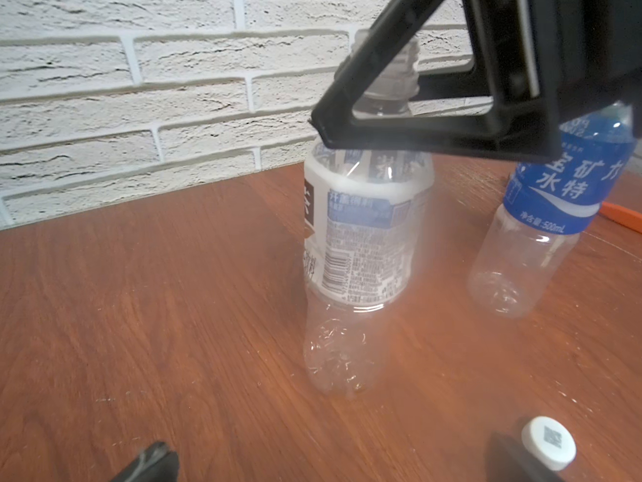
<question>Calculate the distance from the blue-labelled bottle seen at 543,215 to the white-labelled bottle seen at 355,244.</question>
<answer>Roughly 17.8 centimetres</answer>
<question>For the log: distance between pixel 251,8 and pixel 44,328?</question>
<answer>Roughly 41.0 centimetres</answer>
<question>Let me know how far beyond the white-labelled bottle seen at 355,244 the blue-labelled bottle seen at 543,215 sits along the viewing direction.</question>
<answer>Roughly 8.7 centimetres</answer>
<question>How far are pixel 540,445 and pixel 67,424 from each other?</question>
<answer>Roughly 33.0 centimetres</answer>
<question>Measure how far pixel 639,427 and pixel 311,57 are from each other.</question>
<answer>Roughly 54.5 centimetres</answer>
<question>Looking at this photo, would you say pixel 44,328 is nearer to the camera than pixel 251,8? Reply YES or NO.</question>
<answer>YES</answer>
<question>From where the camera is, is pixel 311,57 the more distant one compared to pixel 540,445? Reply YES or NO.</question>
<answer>YES</answer>
